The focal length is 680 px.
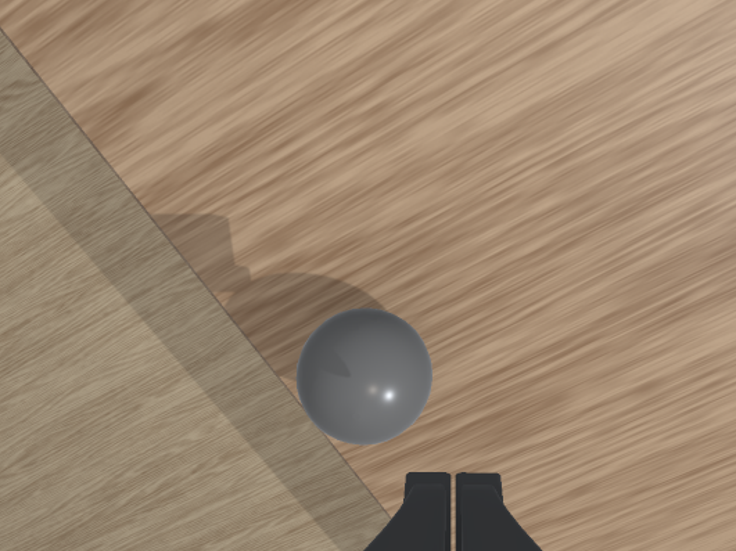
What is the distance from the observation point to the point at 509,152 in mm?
188

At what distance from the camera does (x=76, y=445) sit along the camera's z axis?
4.637ft

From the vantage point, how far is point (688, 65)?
0.173 meters

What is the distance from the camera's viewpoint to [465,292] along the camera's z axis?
8.18 inches

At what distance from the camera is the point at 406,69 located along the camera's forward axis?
7.17 inches

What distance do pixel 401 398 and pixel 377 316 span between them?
24mm

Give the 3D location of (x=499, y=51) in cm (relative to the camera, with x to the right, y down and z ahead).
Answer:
(3.5, -6.0, 17.7)

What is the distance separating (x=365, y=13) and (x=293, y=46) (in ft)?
0.070

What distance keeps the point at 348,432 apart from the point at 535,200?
0.278 ft

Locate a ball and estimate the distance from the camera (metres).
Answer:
[363, 375], 0.181 metres

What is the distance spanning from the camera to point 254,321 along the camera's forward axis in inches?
8.67

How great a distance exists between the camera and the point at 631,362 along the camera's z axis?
0.211m

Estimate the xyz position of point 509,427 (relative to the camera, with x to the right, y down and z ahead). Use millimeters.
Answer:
(48, 52, 227)

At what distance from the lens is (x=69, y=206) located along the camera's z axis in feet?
3.919

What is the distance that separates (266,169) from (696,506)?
0.188m
